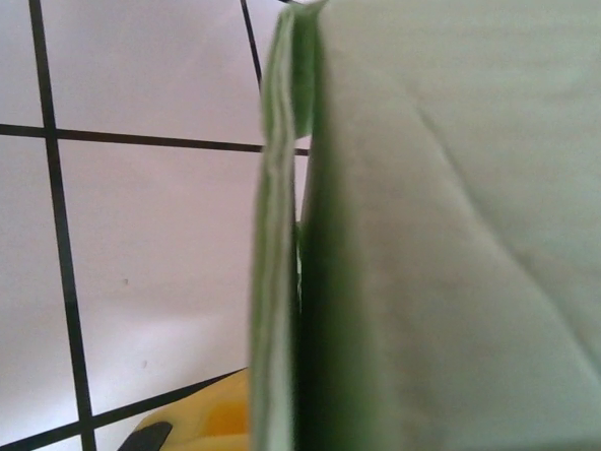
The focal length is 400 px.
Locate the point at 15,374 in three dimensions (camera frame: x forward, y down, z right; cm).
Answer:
(11.7, 4.5, -8.5)

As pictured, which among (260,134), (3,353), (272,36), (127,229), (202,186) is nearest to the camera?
(3,353)

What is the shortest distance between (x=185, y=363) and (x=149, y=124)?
9.7cm

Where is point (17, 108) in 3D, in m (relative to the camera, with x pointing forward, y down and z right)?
(0.138, -0.041, -0.098)

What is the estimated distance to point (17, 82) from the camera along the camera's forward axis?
0.460ft

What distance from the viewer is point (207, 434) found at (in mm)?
63

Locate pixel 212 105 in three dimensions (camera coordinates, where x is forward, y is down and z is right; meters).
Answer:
(0.189, -0.057, -0.041)

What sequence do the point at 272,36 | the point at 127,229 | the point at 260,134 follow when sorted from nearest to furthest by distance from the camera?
the point at 127,229 < the point at 260,134 < the point at 272,36

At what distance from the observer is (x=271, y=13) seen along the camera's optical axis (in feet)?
0.76

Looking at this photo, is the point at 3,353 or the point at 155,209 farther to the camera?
the point at 155,209

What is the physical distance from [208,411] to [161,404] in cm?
8.5

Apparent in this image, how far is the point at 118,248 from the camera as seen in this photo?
0.14m

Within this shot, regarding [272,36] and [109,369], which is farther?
[272,36]

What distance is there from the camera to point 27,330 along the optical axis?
0.12 meters

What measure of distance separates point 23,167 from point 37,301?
0.150 feet

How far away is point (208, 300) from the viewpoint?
161 mm

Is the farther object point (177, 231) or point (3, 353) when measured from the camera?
point (177, 231)

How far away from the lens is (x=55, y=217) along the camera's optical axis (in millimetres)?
136

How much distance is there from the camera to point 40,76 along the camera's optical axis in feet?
0.48

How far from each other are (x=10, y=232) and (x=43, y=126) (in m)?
0.04

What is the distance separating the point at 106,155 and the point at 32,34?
0.05 metres

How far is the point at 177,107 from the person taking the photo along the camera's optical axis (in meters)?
0.18

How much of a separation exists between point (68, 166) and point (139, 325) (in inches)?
2.47
